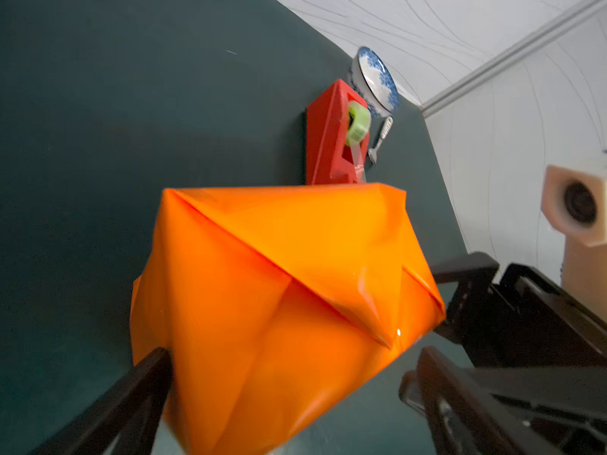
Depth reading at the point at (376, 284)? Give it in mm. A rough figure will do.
103 millimeters.
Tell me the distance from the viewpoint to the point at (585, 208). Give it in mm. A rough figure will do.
118 millimeters.
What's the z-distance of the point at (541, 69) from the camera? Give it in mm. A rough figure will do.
599 millimeters.
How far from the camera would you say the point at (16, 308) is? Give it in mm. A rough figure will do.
138 millimeters.
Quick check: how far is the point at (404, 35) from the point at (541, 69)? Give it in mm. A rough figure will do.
348 millimeters.
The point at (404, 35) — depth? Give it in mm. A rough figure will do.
529 millimeters.
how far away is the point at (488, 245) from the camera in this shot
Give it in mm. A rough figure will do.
647 millimeters.
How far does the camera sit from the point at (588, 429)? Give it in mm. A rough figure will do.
101 millimeters.
